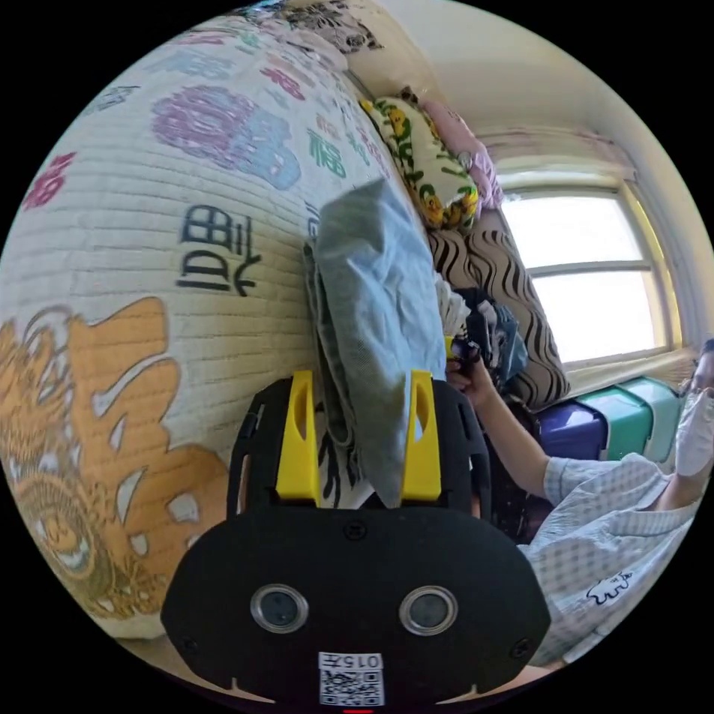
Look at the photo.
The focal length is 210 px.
- farther from camera: the spot at column 523, row 315 or the spot at column 199, row 301?
A: the spot at column 523, row 315
B: the spot at column 199, row 301
- A
- Which is farther from the spot the photo was taken from, the spot at column 443, row 232 or the spot at column 541, row 322?
A: the spot at column 541, row 322
B: the spot at column 443, row 232
- B
- Is the spot at column 196, row 363 farther from the camera than the spot at column 442, row 244?
A: Yes
B: No
- B
- How far is it from the spot at column 232, row 322 over to the spot at column 196, row 363?
A: 4.3 cm
B: 2.4 cm
- A
- Find the distance between the spot at column 232, row 322 and the camera.
A: 30.8 cm
B: 14.5 cm
- B
- From the spot at column 523, row 315, how far is the spot at column 541, row 322?
A: 13.7 cm
B: 7.0 cm
- A
